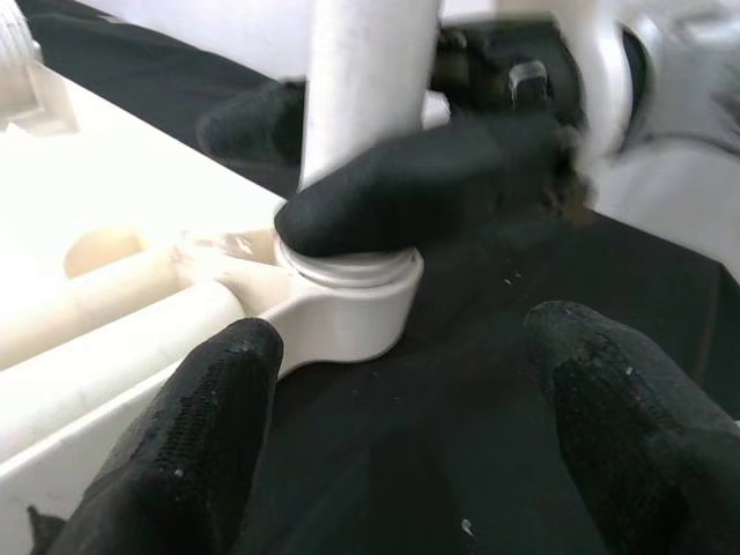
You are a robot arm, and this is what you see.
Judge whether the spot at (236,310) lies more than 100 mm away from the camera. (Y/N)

Y

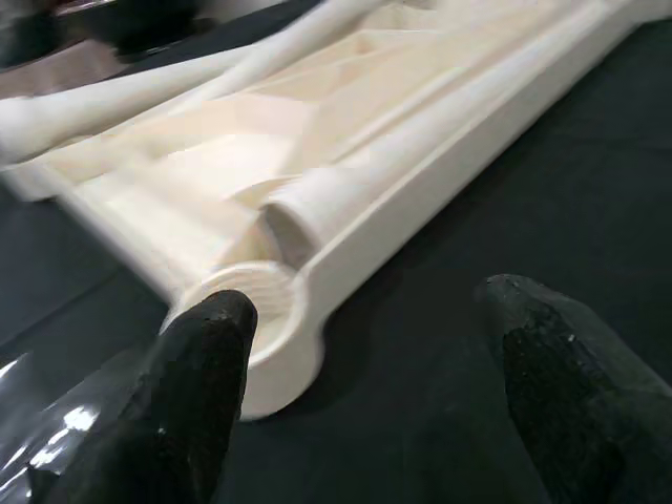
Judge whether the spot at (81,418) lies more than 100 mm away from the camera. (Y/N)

Y

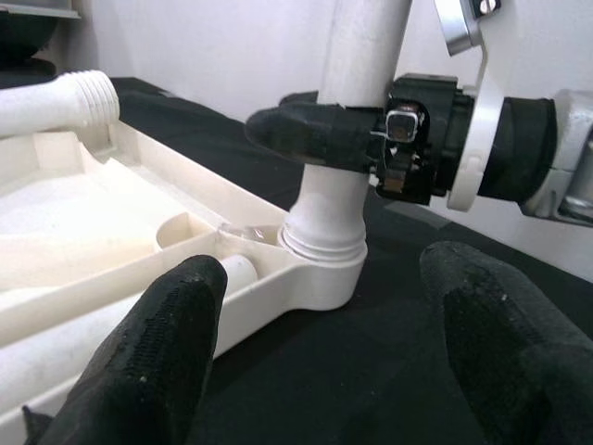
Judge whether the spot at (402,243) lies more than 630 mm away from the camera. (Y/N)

N

